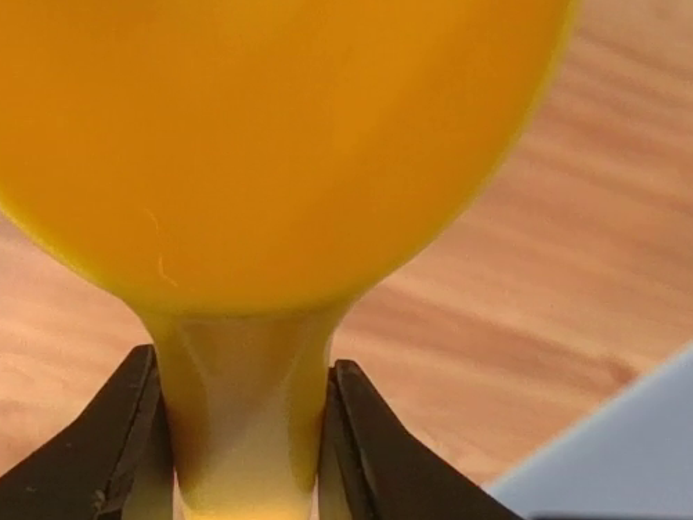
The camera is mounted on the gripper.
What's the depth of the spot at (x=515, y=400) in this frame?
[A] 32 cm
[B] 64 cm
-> A
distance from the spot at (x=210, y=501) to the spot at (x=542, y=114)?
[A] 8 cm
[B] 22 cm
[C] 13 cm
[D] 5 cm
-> C
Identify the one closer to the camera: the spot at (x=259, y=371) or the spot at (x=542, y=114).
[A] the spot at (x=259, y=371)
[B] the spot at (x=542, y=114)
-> A
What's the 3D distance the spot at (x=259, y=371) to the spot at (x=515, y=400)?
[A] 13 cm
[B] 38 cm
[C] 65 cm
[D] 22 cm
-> D
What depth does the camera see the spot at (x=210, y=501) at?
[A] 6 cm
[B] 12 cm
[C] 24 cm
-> B
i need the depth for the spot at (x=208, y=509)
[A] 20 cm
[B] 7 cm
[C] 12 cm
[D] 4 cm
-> C
